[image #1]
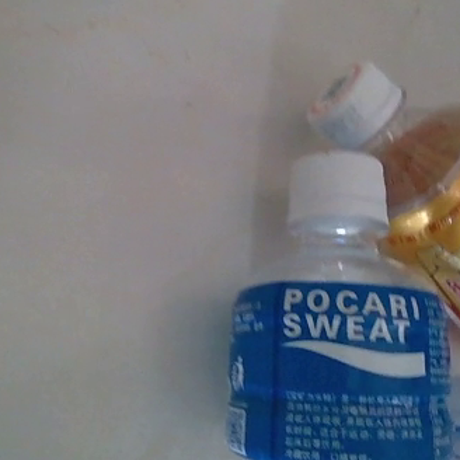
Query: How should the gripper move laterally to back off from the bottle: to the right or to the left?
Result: left
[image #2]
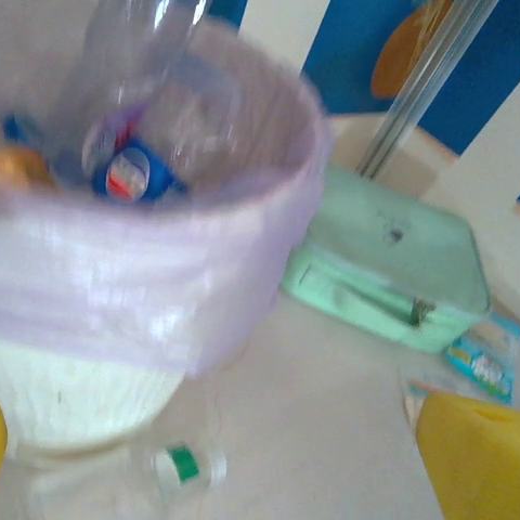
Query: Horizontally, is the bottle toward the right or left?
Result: left
